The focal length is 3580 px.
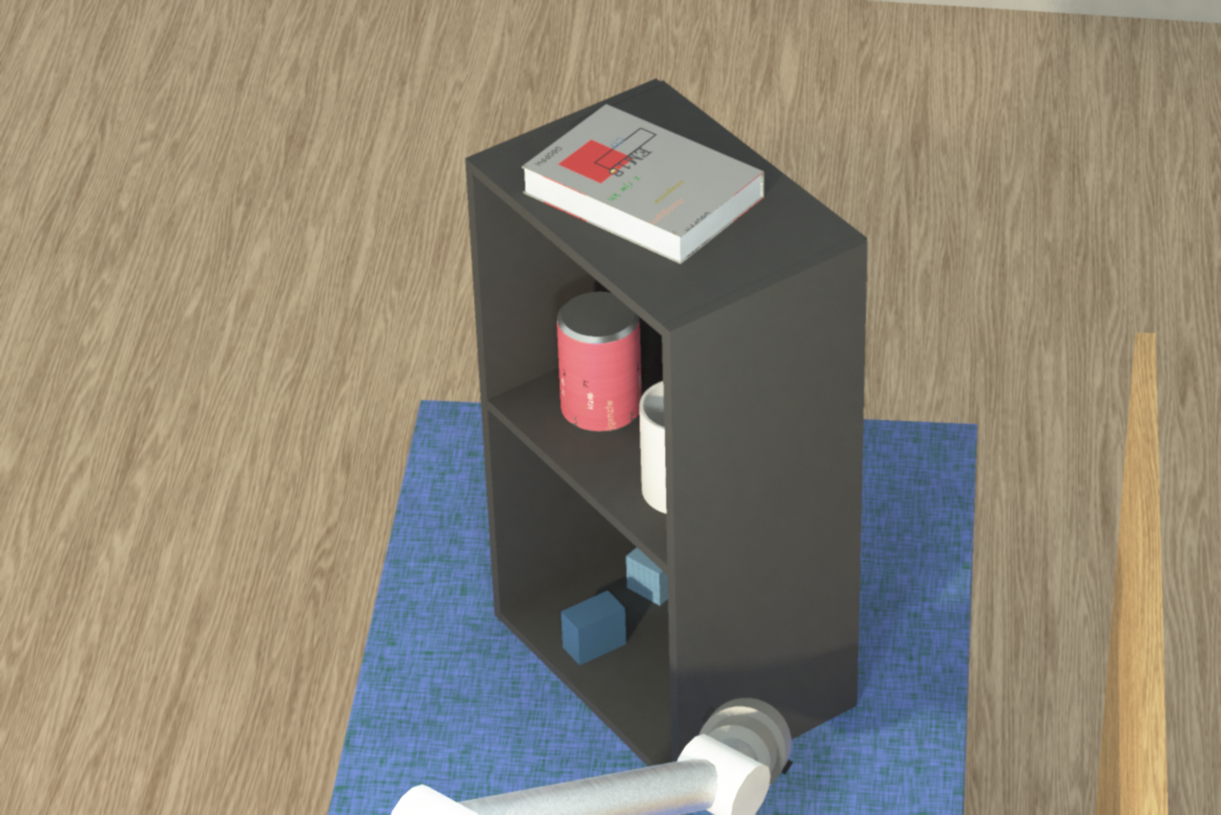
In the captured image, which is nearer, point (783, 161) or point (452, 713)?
point (452, 713)

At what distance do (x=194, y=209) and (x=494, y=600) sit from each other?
1987 mm

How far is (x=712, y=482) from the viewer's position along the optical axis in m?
3.07

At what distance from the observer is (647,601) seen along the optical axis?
11.379ft

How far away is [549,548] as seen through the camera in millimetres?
3455

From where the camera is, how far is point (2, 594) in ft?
15.33

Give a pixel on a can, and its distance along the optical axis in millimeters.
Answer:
[599, 362], 3197 millimeters

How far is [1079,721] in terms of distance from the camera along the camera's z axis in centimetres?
443.5

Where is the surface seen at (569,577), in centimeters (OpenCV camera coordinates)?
(-4.0, 16.6, 349.5)

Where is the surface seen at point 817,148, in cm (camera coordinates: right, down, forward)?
(31.1, -39.1, 539.9)

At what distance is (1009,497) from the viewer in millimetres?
4766

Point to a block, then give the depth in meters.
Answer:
(593, 627), 3.383 meters

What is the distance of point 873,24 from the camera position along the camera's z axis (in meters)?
5.66

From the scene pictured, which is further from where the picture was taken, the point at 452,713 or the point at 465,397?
the point at 465,397

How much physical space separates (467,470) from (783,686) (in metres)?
0.51

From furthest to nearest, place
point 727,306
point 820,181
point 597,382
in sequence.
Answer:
point 820,181
point 597,382
point 727,306

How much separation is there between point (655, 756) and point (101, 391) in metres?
1.88

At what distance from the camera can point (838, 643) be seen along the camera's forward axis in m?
3.30

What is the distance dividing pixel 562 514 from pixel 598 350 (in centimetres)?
29.6
